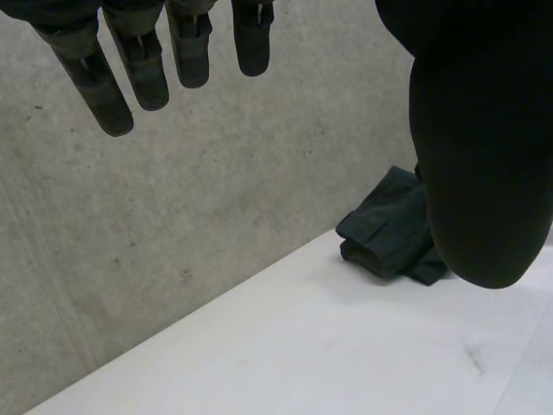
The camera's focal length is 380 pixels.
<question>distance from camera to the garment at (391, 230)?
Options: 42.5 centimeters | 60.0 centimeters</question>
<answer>60.0 centimeters</answer>
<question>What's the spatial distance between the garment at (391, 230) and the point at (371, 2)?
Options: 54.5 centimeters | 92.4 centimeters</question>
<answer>92.4 centimeters</answer>
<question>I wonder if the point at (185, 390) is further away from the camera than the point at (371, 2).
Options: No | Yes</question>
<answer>No</answer>
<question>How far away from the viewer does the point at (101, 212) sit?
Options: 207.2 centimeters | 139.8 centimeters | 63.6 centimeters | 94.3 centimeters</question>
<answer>63.6 centimeters</answer>
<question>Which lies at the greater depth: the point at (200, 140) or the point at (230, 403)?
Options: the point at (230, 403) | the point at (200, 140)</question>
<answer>the point at (200, 140)</answer>
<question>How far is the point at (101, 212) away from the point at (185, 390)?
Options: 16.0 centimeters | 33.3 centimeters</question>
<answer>33.3 centimeters</answer>
